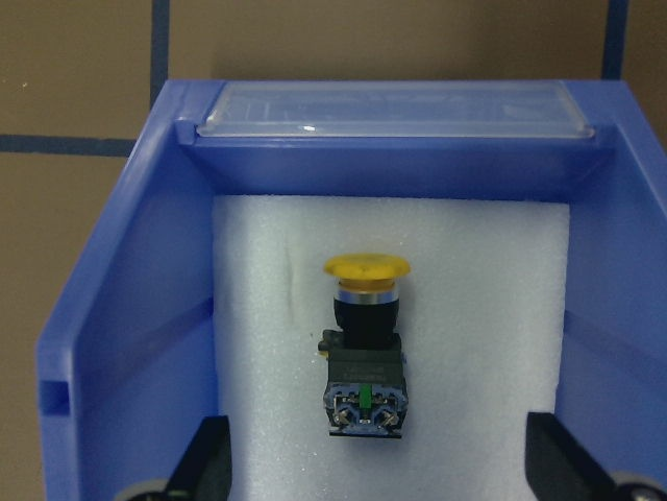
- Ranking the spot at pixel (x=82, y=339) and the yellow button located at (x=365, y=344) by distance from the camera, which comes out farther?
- The yellow button located at (x=365, y=344).
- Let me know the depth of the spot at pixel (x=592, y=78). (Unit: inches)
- Depth: 9.8in.
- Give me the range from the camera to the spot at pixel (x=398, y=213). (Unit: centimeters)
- Maybe 23.4cm.
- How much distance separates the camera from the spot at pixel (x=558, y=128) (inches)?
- About 7.5in.
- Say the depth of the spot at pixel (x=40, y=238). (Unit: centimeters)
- Roughly 27.7cm from the viewpoint.
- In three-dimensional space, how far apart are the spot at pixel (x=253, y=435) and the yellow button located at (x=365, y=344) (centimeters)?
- It comes to 8.3cm.
